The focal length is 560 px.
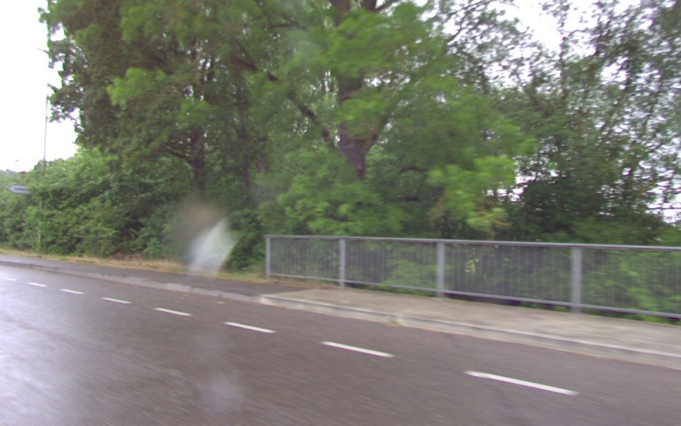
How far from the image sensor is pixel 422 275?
1127 cm

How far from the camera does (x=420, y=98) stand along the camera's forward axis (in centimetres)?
1105

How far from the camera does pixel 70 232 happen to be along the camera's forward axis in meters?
20.9

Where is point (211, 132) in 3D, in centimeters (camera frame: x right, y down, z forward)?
(-340, -207, 1481)

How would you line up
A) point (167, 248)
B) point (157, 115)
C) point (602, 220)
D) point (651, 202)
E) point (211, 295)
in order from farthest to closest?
point (167, 248) → point (157, 115) → point (602, 220) → point (651, 202) → point (211, 295)

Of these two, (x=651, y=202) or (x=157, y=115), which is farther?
(x=157, y=115)

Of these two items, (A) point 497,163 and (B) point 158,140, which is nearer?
(A) point 497,163

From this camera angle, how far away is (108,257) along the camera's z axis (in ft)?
65.0

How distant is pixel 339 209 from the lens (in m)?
12.5

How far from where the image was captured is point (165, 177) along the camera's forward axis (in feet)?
83.9

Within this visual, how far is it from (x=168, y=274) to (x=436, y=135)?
7474 mm

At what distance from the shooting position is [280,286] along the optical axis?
11.2 m

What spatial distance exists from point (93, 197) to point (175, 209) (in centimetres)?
745

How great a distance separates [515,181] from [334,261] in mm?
4224

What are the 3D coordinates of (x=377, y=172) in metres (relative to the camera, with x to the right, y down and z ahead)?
(0.88, -0.93, 13.05)

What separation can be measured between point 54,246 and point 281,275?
16.4m

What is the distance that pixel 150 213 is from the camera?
2150 cm

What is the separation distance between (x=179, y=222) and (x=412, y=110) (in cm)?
891

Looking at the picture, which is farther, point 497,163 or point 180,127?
point 180,127

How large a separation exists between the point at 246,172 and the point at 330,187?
456cm

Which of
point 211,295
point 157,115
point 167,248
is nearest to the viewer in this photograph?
point 211,295

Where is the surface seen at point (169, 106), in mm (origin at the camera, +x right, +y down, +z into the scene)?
(-4836, -2944, 15894)

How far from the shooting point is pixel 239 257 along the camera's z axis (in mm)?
15240
